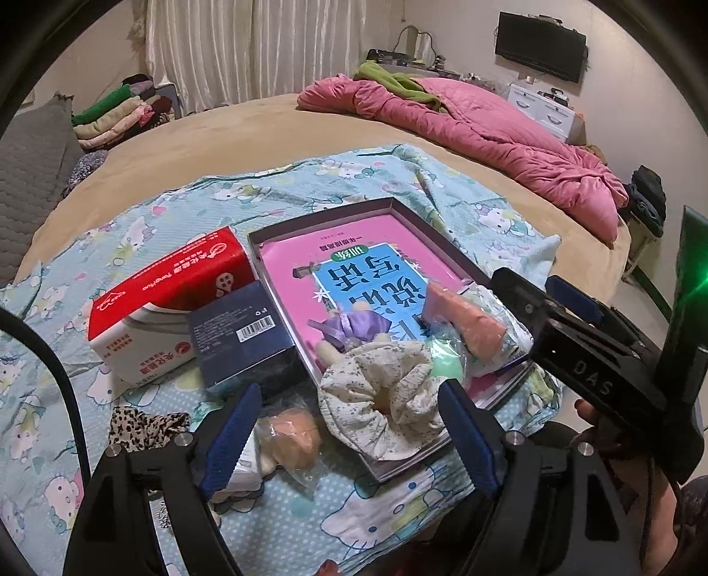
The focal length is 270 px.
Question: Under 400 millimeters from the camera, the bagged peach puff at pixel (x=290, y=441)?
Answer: yes

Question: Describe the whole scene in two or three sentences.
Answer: A bed in a bedroom has a light blue cartoon-print sheet spread over it, with a shallow tray, boxes, scrunchies and small bagged items on top. Bedding and a stack of folded fabrics lie further back, near pale curtains and a wall-mounted screen. Black gripper parts reach in from the bottom and the right side.

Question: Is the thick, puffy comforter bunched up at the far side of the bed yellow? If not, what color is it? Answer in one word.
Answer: Pink

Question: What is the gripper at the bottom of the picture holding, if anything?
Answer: It isn't holding anything, as its two jaws are spread open.

